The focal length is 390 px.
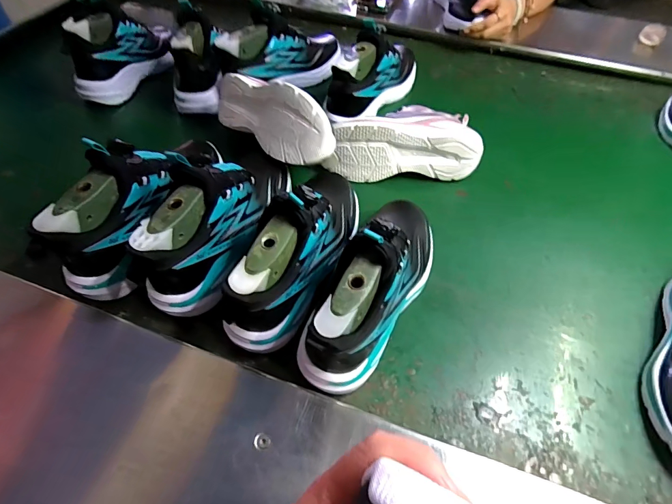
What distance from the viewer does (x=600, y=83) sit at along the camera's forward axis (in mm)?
749

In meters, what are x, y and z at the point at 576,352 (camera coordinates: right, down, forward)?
(0.274, 0.116, 0.451)

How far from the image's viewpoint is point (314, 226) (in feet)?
1.364

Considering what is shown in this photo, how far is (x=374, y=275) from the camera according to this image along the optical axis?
0.365 metres

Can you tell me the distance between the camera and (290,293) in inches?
16.03

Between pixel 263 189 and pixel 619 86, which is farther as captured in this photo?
pixel 619 86

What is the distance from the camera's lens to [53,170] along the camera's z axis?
109.4cm

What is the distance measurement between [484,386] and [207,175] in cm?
37.3

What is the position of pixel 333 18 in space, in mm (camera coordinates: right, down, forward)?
(-5, -513, 869)

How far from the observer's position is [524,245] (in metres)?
0.554

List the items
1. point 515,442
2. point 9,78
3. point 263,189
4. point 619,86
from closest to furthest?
point 515,442 → point 263,189 → point 619,86 → point 9,78

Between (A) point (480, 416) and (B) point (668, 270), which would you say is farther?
(B) point (668, 270)

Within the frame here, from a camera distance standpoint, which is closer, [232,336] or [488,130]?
[232,336]

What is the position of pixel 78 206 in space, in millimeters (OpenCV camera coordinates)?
(-263, -46, 399)

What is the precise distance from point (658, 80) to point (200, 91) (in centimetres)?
82.6

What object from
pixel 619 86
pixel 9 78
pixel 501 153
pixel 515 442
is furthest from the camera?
pixel 9 78

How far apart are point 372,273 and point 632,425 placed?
314 mm

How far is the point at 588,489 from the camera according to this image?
366 mm

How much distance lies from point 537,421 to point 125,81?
2.688 ft

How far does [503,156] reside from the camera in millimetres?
635

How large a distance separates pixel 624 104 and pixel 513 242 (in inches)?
15.50

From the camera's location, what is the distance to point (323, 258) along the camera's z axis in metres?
0.455

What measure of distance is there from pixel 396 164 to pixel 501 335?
0.273 m
